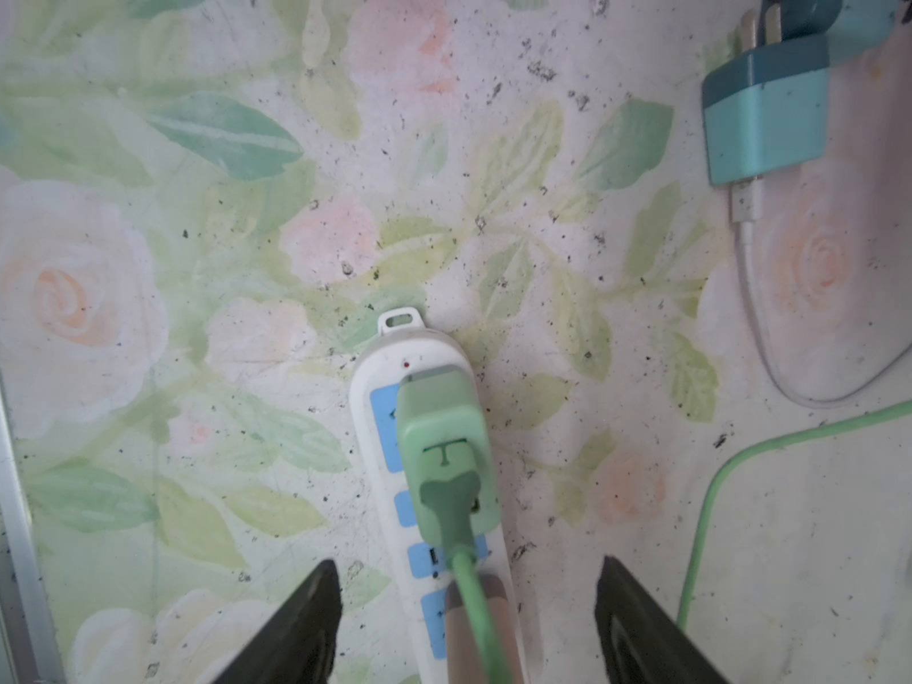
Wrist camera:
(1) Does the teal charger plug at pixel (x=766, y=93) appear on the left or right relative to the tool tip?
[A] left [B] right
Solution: B
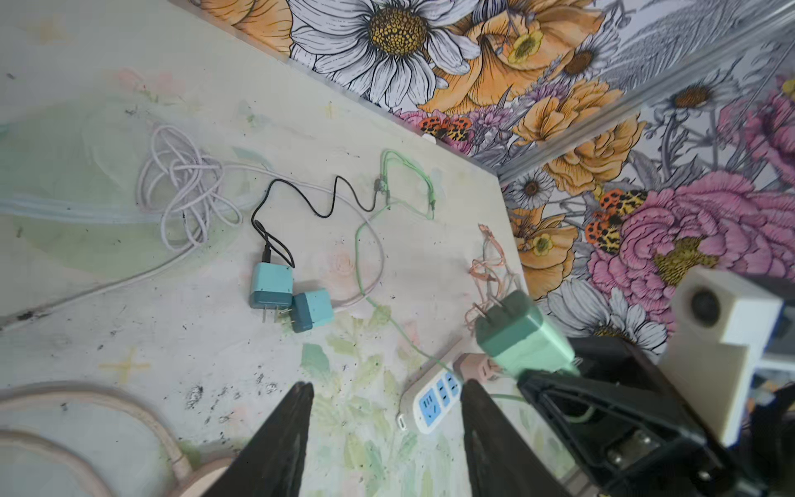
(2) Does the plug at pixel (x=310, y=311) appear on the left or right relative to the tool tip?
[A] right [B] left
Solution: B
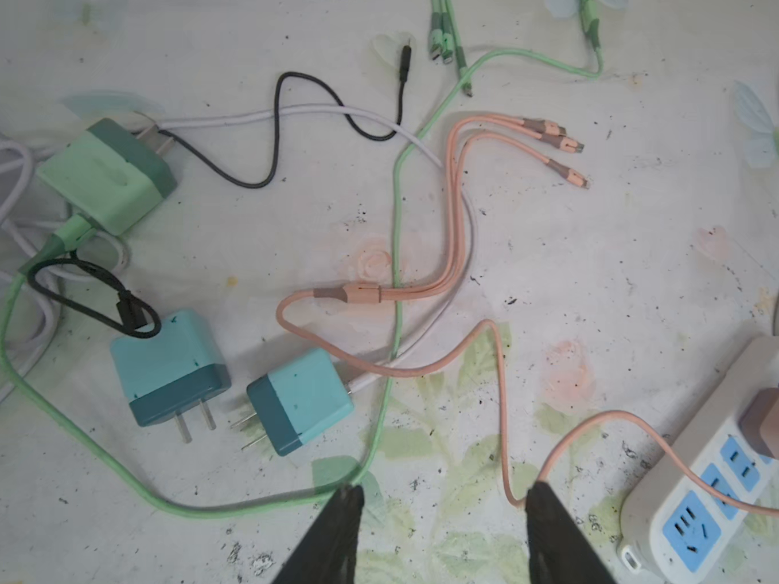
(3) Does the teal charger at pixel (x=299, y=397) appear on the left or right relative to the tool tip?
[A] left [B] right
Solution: A
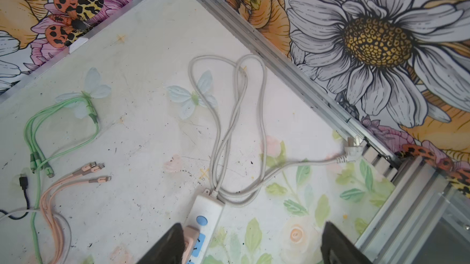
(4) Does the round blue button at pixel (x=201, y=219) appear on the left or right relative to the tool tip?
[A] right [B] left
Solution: B
